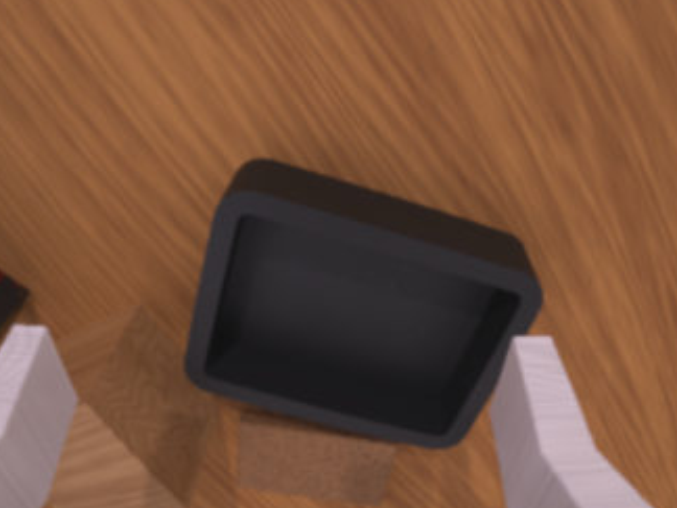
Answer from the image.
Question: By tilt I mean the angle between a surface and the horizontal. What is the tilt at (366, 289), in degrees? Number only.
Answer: 0

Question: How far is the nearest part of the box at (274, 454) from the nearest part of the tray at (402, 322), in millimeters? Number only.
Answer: 17

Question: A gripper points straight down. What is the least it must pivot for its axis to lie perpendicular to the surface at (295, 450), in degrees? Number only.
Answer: 0

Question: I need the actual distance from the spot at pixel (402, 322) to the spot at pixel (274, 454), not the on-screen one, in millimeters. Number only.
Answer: 77

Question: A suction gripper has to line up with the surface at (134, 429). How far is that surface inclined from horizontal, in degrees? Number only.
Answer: 90

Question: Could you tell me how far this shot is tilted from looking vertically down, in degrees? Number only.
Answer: 29

